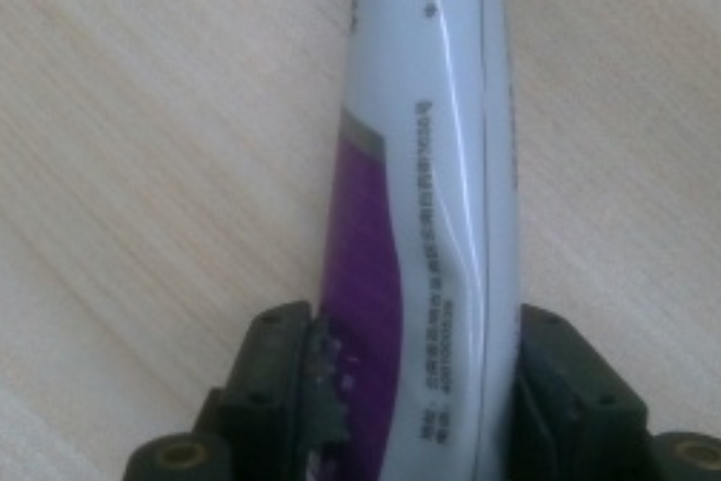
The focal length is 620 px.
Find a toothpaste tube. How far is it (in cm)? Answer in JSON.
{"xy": [419, 293], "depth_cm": 7.4}
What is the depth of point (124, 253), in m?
0.117
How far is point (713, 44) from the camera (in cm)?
11.6
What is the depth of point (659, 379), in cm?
11.7
